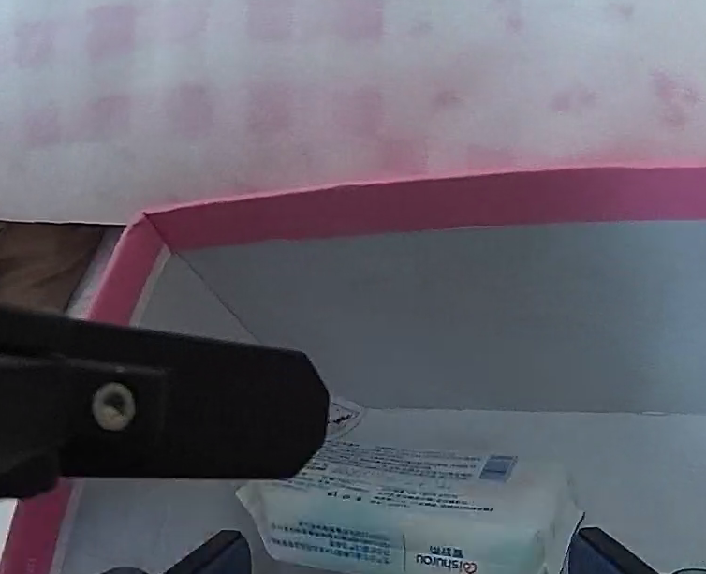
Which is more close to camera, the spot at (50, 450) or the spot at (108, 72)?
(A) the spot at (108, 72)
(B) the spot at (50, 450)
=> (B) the spot at (50, 450)
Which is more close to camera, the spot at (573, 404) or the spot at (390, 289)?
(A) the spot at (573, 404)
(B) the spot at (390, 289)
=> (B) the spot at (390, 289)
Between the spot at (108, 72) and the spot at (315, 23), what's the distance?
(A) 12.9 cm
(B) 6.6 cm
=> (B) 6.6 cm
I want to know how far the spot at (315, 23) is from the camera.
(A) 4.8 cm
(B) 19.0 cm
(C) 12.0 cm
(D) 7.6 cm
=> (B) 19.0 cm
